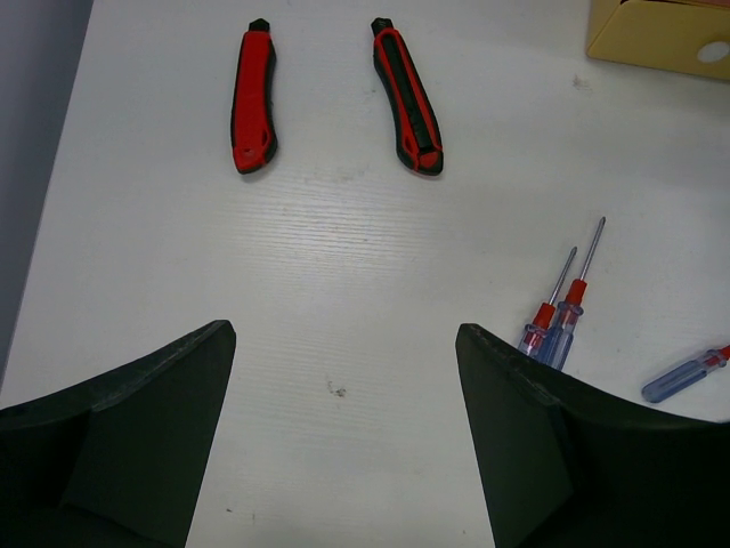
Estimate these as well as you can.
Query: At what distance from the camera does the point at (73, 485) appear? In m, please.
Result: 0.067 m.
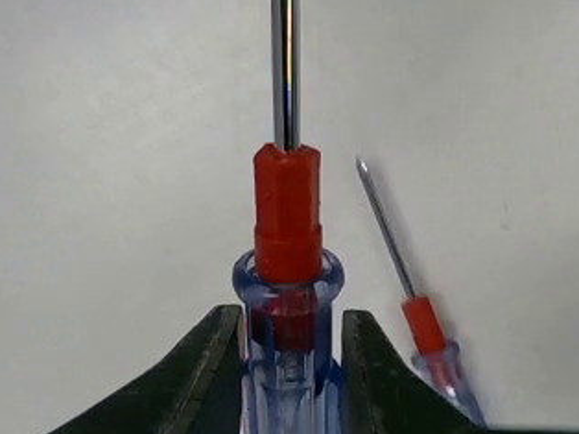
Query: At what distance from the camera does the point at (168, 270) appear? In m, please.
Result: 0.305 m.
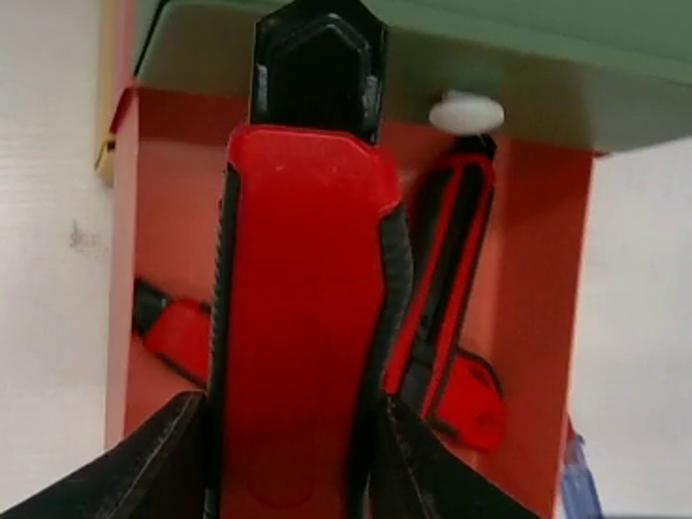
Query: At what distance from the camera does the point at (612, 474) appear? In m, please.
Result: 0.469 m.
